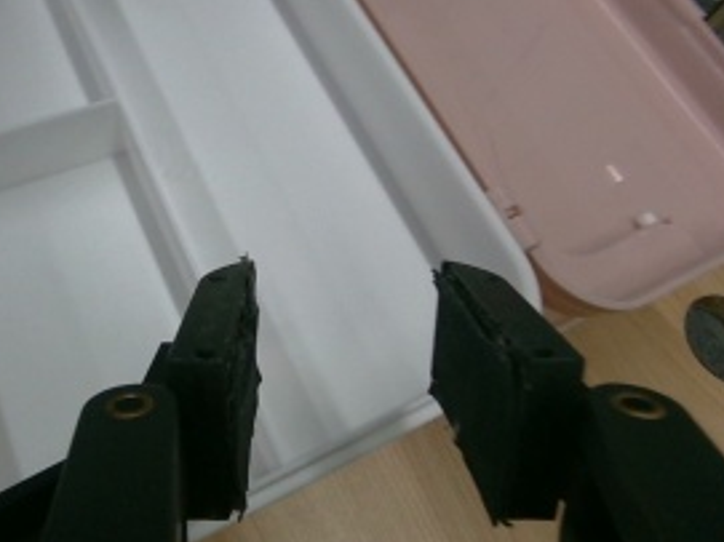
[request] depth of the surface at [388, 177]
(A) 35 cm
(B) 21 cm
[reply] (B) 21 cm
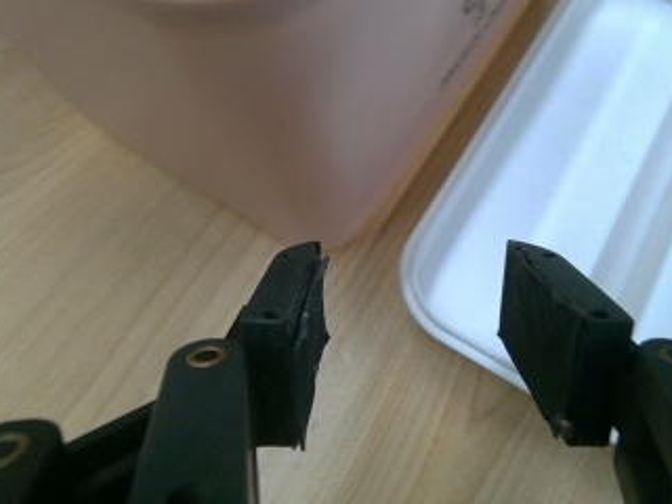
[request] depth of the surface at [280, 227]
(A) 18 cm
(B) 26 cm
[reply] (A) 18 cm
